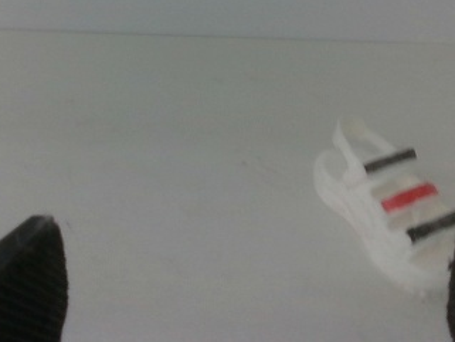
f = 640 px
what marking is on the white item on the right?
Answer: black and red stripes
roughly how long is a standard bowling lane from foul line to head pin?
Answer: It's about 60 feet, or roughly 18.3 metres.
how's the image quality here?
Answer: It's soft and a bit grainy, with dull, low-contrast lighting.
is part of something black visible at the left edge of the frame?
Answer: yes, at the lower left
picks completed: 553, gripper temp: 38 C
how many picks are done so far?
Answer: 553 picks
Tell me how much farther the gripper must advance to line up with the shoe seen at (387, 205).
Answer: The forward distance from the fingertips along the approach axis to the shoe seen at (387, 205) is 22.4cm.
